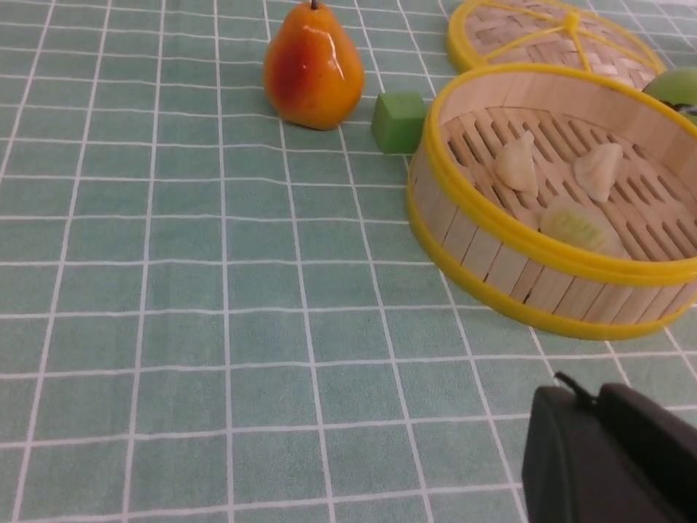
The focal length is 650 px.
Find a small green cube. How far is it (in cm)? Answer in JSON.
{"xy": [399, 115], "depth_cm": 49.9}
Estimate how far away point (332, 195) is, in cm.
47.5
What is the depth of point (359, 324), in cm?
39.7
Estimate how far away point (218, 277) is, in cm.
40.7
